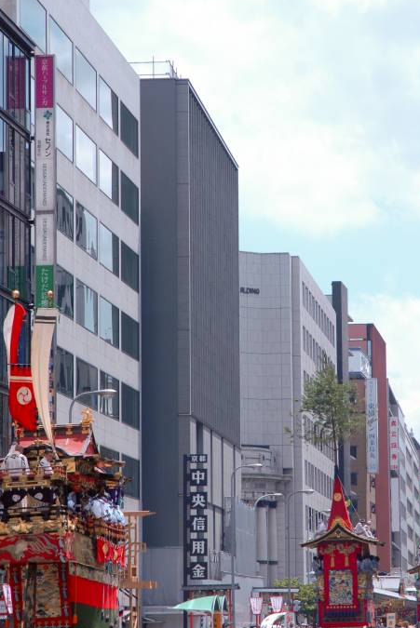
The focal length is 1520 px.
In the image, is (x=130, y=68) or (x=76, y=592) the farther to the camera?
(x=130, y=68)

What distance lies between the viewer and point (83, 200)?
6698 centimetres

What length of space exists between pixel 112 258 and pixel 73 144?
952 cm

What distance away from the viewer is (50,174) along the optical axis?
5716 centimetres

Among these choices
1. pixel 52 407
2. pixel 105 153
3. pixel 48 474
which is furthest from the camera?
pixel 105 153

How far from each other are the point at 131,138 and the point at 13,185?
23143 mm

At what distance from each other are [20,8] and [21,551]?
35.3 metres

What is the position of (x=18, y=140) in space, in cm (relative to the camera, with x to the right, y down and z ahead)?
(-714, -648, 5642)

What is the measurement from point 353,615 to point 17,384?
2930 centimetres

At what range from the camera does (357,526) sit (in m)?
59.8

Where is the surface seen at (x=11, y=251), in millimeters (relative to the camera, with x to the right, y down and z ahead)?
(-7249, -2282, 55530)

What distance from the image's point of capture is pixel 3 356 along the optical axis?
179 ft

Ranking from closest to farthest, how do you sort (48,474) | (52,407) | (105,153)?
(48,474) → (52,407) → (105,153)

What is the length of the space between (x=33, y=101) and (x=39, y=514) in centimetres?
3376

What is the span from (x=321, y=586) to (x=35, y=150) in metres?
19.6

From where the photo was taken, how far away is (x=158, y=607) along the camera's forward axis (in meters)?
76.5

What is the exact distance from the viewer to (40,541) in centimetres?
2647

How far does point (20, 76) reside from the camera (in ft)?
186

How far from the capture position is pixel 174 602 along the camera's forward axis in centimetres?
7941

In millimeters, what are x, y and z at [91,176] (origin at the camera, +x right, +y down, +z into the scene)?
(-5366, -6252, 68746)

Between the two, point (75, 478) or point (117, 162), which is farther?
point (117, 162)

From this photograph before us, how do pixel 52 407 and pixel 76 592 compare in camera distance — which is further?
pixel 52 407

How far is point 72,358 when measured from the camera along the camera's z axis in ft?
212
